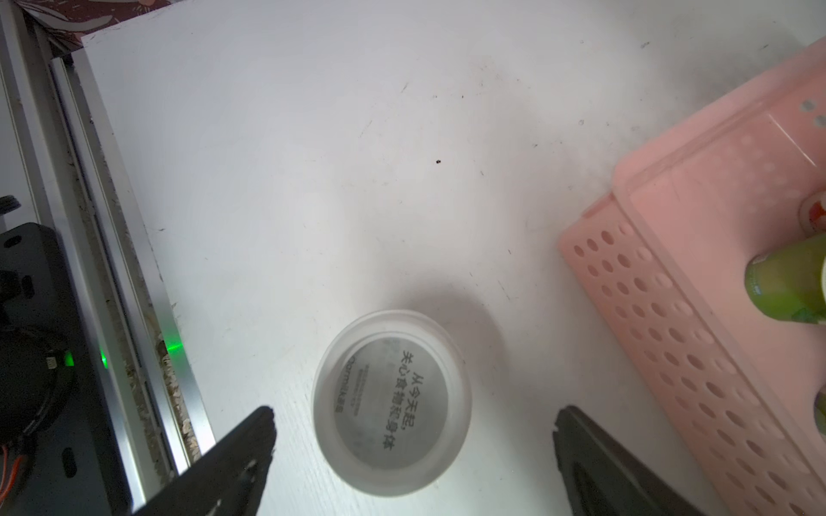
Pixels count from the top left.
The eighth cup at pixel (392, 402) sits 1 in from the gripper's fingertips.
